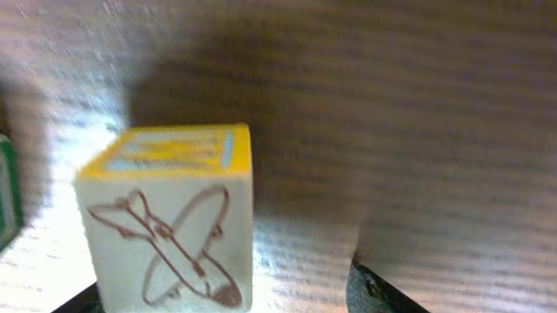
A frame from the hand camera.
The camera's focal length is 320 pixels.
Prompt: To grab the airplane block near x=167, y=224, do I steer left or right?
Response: I'd say left.

